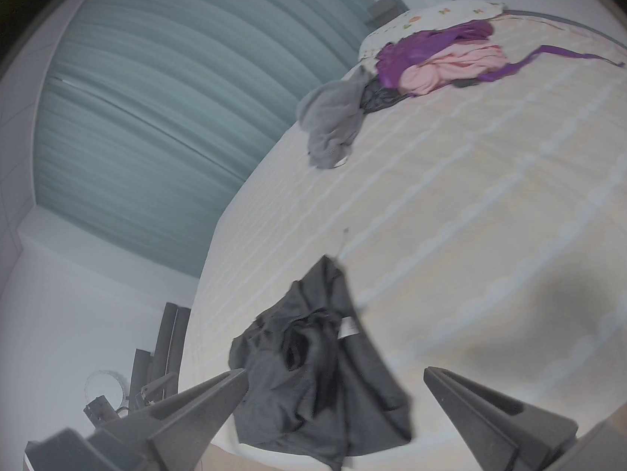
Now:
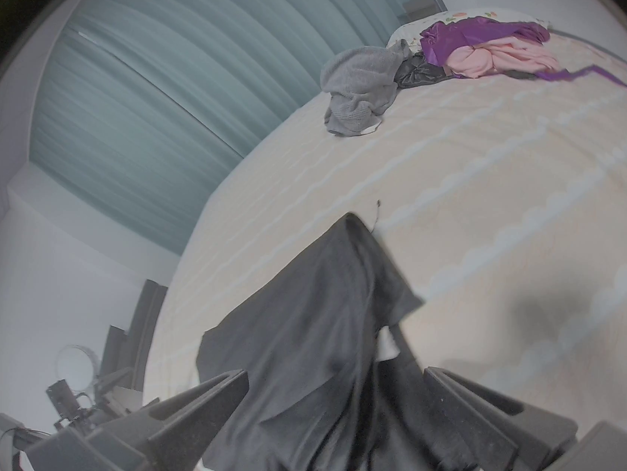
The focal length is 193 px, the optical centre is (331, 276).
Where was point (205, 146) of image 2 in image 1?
[207, 174]
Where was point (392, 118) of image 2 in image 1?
[358, 148]
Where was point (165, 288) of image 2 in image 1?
[187, 309]
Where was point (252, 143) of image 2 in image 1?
[250, 166]
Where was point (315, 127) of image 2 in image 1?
[302, 156]
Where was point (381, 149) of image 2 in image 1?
[349, 182]
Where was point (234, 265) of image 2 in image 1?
[250, 284]
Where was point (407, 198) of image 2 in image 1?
[363, 225]
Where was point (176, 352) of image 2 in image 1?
[208, 361]
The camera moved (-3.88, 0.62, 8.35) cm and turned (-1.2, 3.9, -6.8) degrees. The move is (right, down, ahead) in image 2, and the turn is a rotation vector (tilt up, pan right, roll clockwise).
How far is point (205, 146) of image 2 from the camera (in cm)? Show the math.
Match in image 1: (207, 174)
Lens distortion: too large to triangulate
Depth ≈ 117.0 cm
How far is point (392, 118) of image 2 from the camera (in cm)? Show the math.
Match in image 1: (358, 148)
Lens distortion: too large to triangulate
Depth ≈ 25.2 cm
